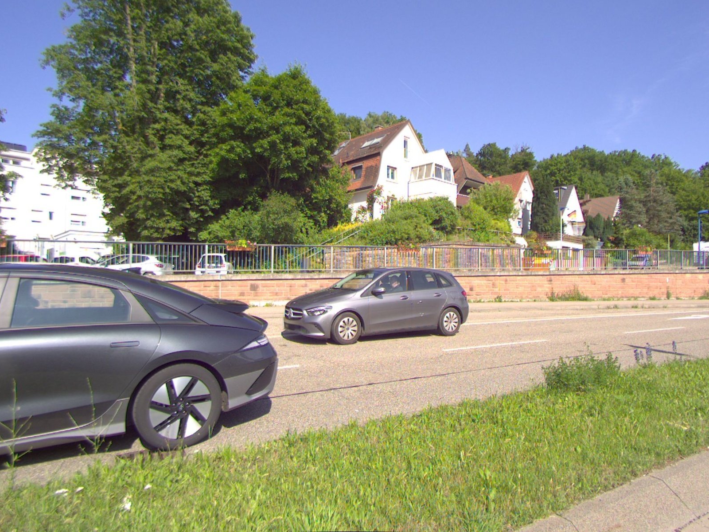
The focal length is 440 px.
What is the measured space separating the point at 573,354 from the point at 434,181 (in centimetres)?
2915

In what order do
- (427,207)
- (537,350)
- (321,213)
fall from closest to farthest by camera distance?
(537,350), (427,207), (321,213)

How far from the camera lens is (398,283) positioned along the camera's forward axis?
10.0 meters

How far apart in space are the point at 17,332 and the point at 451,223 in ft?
86.3

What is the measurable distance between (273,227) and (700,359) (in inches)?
867

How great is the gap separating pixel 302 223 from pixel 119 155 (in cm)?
1223

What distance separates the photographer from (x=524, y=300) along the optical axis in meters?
18.1

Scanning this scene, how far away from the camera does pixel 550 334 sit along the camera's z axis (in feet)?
32.6

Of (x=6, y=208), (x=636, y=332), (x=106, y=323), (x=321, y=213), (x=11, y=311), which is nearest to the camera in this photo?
(x=11, y=311)

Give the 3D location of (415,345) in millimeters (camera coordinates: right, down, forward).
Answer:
(1174, 1450, 8333)

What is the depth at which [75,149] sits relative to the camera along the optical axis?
27.6 metres

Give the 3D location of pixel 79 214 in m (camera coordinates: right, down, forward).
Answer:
(-31.22, -5.57, 49.60)

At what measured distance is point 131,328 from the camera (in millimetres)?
3518

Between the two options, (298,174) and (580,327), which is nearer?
(580,327)

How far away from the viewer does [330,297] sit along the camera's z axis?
8.80 meters

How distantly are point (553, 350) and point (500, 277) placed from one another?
11878 millimetres

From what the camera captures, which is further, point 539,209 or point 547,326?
point 539,209

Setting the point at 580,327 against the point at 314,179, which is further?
the point at 314,179

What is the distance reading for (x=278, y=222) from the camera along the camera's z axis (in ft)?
83.6

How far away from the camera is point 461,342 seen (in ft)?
29.1

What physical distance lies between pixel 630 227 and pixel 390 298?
6600cm

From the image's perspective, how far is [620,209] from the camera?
232 ft

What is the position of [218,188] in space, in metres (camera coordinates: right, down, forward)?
(-9.25, -5.09, 29.75)
